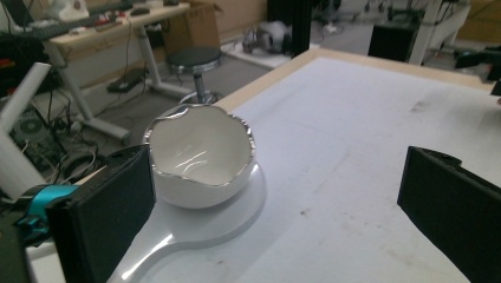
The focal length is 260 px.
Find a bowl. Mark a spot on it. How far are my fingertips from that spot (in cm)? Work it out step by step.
Where the fingertips would meet: at (272, 158), depth ≈ 11.4 cm
Bowl: at (199, 138), depth ≈ 35.1 cm
Ahead = object depth - fingertip depth = 35.1 - 11.4 = 23.7 cm
Right of the fingertips ≈ -8.0 cm
Down from the fingertips ≈ -1.2 cm
Straight-line distance = √(ahead² + right² + down²) = √(23.7² + (-8.0)² + (-1.2)²) = 25.0 cm
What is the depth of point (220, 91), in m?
1.992
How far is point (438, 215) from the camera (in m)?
0.074
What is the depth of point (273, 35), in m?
2.271
